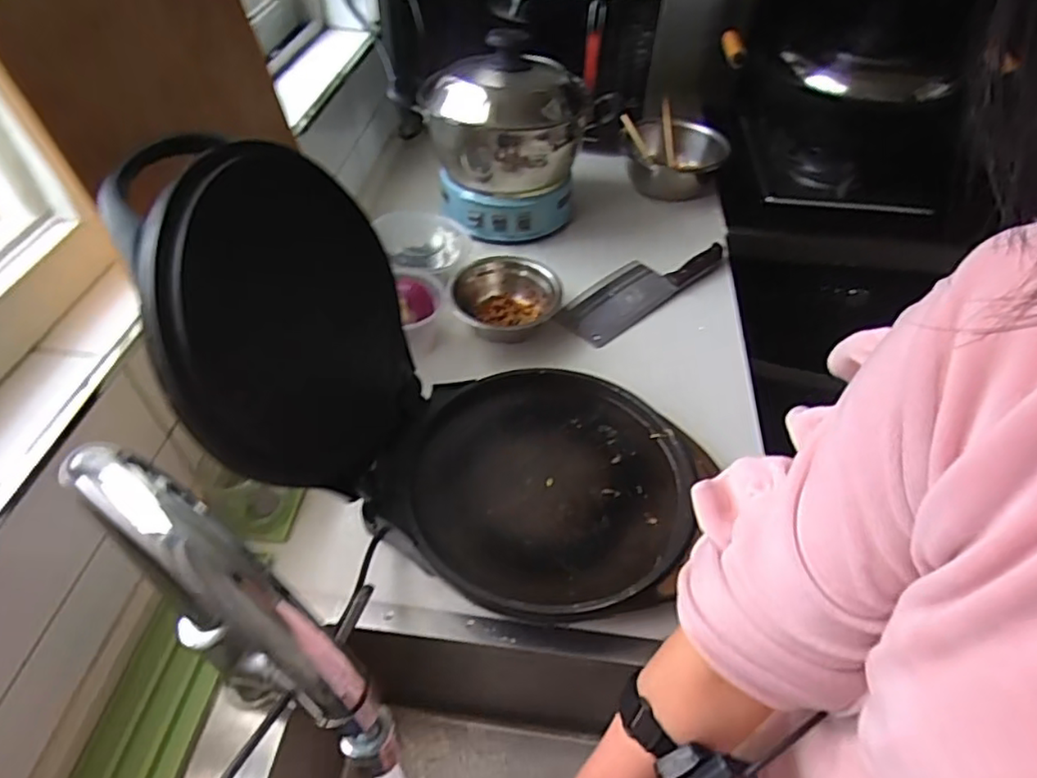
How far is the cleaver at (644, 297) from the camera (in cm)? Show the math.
Opposite edges: (577, 336), (715, 242)
Real size ≈ 24.5 cm
Size in the image = √((715 − 577)² + (336 − 242)²) = 167 px
Focal length ≈ 620 px
Distance from the camera = focal length × real size ÷ size in the image = 620 × 24.5 ÷ 167 = 91.0 cm
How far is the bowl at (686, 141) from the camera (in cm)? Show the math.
Opposite edges: (624, 149), (730, 149)
Real size ≈ 18.9 cm
Size in the image = 730 − 624 = 106 px
Distance from the camera = focal length × real size ÷ size in the image = 620 × 18.9 ÷ 106 = 110.5 cm
